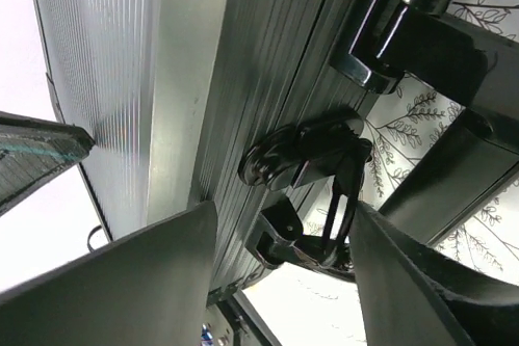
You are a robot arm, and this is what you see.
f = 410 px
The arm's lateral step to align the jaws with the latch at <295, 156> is 0.6 cm to the right.
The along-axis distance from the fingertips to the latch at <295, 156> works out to 1.1 cm.
